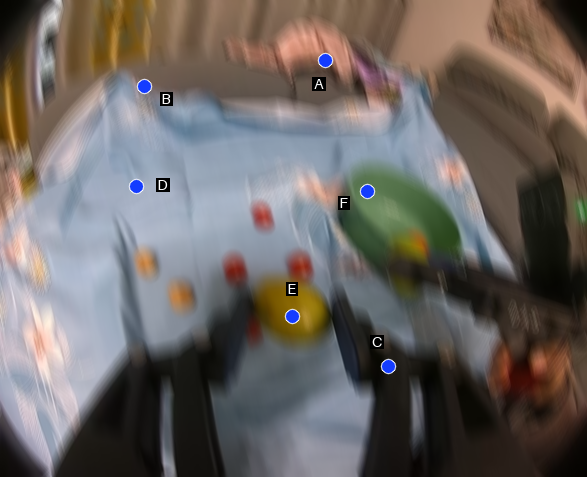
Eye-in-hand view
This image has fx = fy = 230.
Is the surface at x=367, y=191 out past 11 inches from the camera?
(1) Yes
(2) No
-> (1) Yes
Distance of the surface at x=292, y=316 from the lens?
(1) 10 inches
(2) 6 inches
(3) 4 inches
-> (3) 4 inches
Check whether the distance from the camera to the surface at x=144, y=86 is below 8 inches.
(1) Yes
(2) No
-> (2) No
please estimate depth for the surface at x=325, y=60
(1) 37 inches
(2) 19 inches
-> (2) 19 inches
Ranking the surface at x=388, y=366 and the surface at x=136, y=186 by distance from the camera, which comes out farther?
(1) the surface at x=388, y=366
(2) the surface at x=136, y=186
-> (2) the surface at x=136, y=186
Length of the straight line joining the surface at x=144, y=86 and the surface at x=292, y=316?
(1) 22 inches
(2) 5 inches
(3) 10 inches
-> (1) 22 inches
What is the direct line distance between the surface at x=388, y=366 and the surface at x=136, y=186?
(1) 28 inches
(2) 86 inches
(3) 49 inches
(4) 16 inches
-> (4) 16 inches
